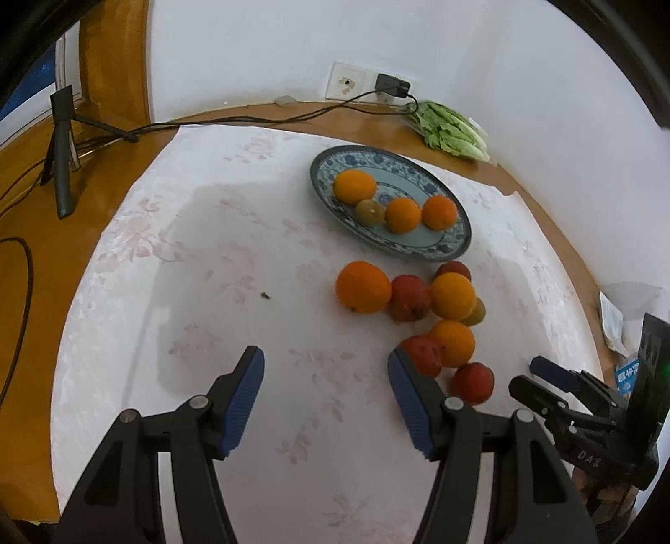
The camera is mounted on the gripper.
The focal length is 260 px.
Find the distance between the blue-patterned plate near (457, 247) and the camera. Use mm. 216
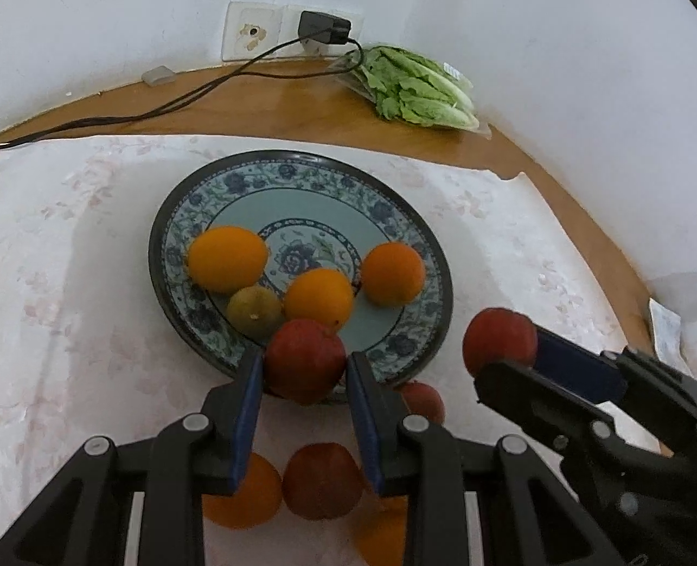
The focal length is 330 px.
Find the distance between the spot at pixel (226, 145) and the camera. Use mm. 242
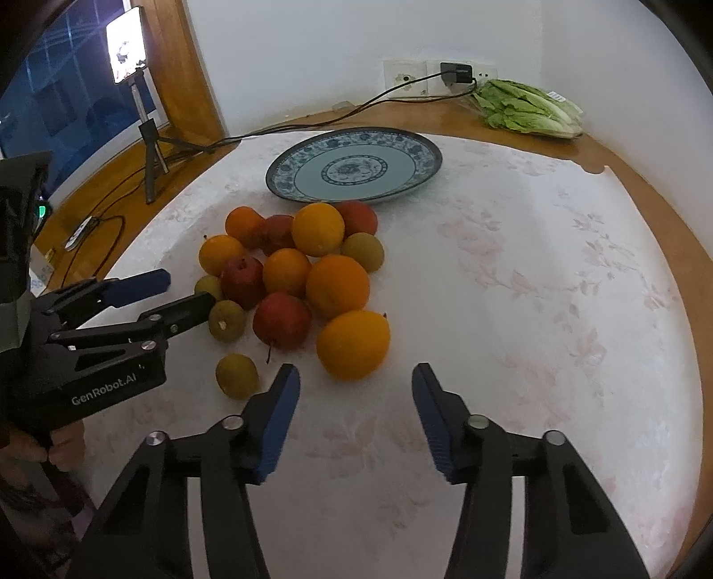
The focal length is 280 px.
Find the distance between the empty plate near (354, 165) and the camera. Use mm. 261
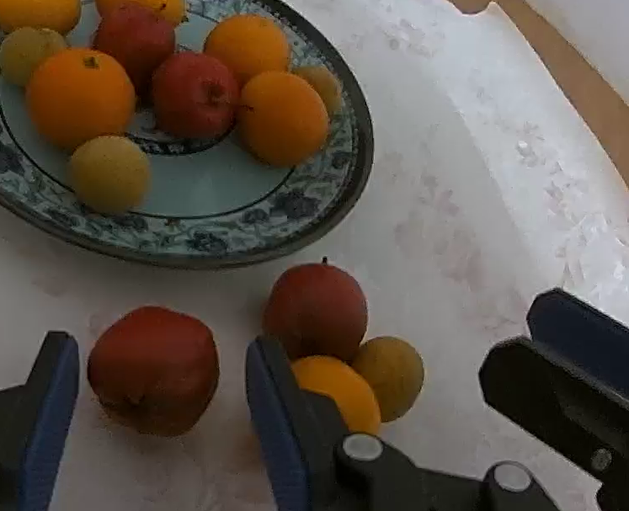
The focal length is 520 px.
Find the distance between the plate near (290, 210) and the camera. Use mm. 177
